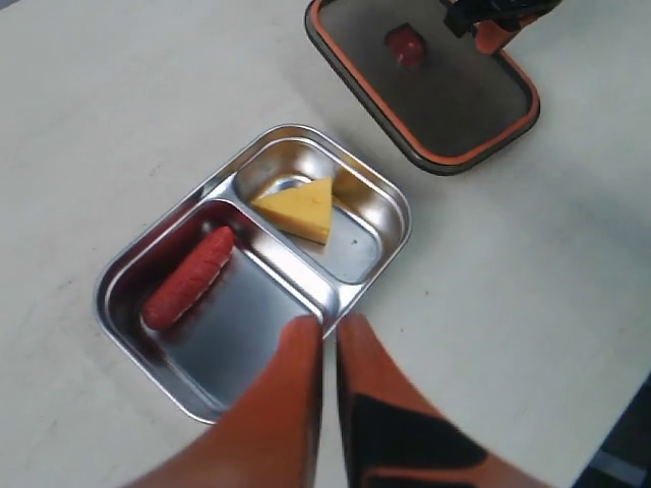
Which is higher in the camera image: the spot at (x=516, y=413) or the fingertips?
the fingertips
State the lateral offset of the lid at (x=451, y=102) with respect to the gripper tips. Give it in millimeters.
128 right
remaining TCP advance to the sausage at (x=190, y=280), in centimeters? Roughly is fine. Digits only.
24
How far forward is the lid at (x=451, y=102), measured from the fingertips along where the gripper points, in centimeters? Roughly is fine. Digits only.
42
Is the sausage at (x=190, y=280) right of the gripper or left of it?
left
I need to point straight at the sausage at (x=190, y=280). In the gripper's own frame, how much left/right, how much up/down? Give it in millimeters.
104 left, then 106 down
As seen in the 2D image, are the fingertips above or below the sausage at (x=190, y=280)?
below
